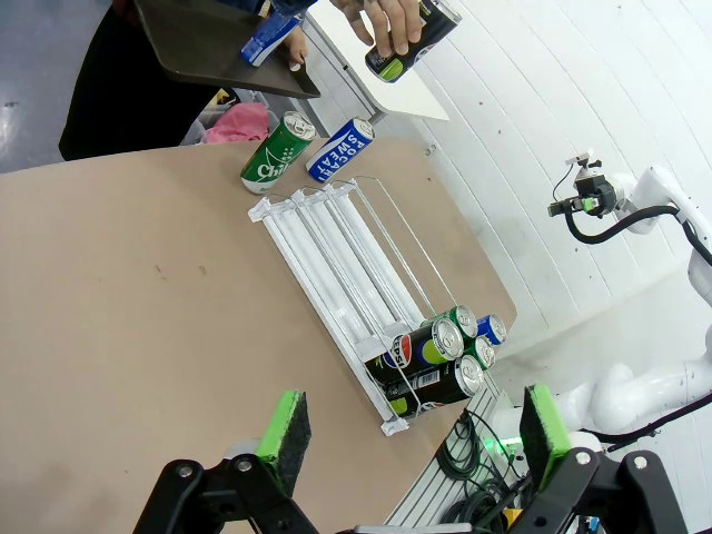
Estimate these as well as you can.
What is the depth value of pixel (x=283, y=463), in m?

0.108 meters.

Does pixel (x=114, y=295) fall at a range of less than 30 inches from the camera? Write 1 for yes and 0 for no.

1

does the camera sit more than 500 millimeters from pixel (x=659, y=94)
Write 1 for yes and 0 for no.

1

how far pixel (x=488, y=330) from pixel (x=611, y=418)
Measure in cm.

Looks like 45.2 centimeters.

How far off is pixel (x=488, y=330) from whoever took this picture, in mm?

Approximately 604 millimeters.

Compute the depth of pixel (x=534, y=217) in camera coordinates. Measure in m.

I'd say 1.694 meters.

